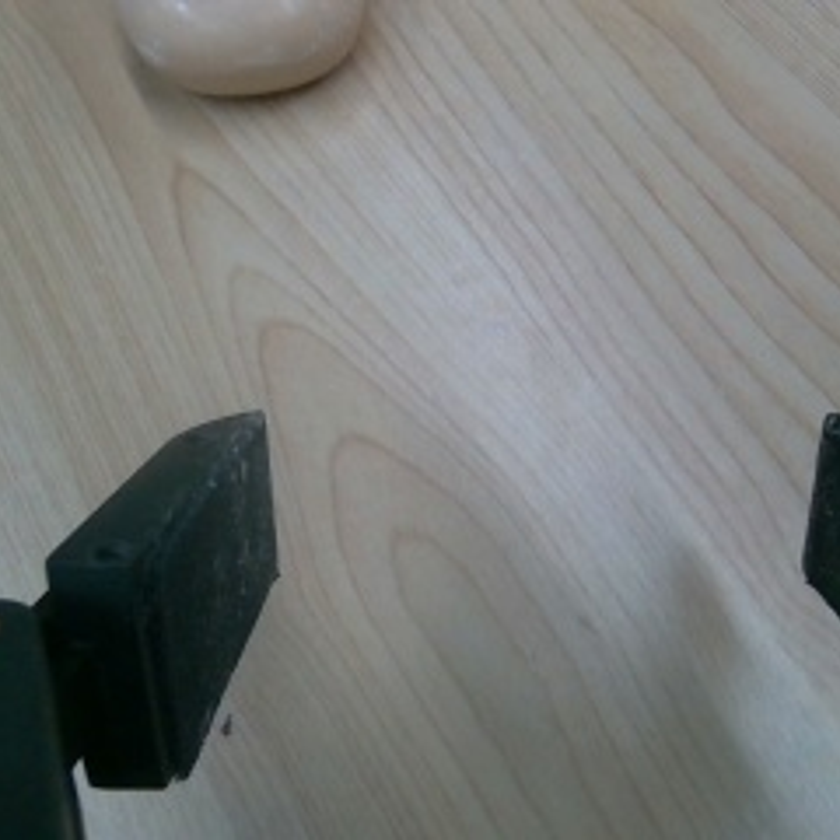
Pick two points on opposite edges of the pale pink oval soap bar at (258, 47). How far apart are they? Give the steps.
True span: about 4.6 cm
Edges: (138, 47), (351, 47)
Span in pixels = 351 - 138 = 213 px
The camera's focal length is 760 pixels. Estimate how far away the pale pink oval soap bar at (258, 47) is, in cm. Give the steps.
Distance from the camera = focal length * true span / span in pixels = 760 * 4.6 / 213 = 16.4 cm
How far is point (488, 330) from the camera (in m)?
0.151
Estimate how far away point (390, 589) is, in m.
0.132
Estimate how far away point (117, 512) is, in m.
0.073
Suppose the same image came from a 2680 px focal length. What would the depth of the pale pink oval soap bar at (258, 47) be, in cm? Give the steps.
Distance from the camera = focal length * true span / span in pixels = 2680 * 4.6 / 213 = 57.9 cm
